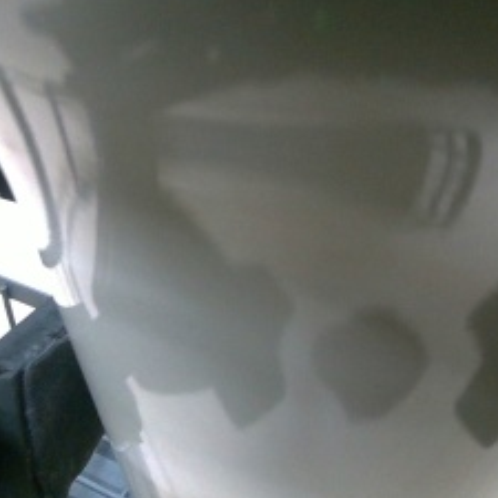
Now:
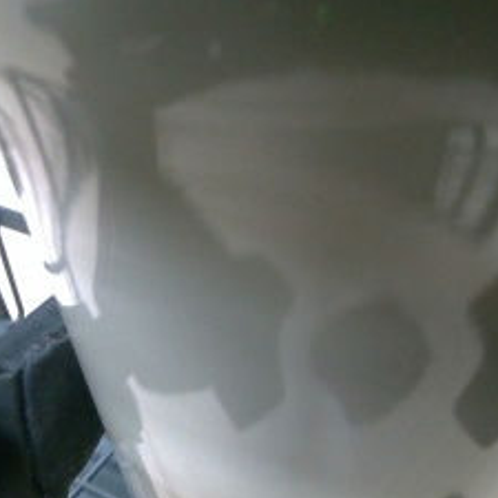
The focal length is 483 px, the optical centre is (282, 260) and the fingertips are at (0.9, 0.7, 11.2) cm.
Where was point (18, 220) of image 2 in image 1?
[27, 294]
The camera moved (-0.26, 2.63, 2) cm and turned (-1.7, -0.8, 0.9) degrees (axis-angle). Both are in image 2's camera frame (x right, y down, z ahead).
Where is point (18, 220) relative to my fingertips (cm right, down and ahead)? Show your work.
In image 1: (27, 294)
Lens distortion: small
Corrected for the turn = (27, 294) rotated by (1.7, 0.8, -0.9) degrees = (36, 283)
Disparity in y = 283 - 220 = 63 px
Pixels from centre = 283 - 260 = 23 px
Depth = (focal length · move down - pixels from centre · move ahead) / disparity = (483 · 2.63 - 23 · 2) / 63 = (1270.29 - 46) / 63 = 1224.29 / 63 = 19.4 cm
Right of the camera = (x - centre x) · depth / focal length = (18 - 282) · 19.4 / 483 = -10.6 cm
Down from the camera = (y - centre y) · depth / focal length = (220 - 260) · 19.4 / 483 = -1.6 cm
Offset = (right, down, depth) - fingertips = (-10.6, -1.6, 19.4) - (0.9, 0.7, 11.2) = (-11.5, -2.3, 8.2) cm
If I closed now, would that point be between the fingertips? no
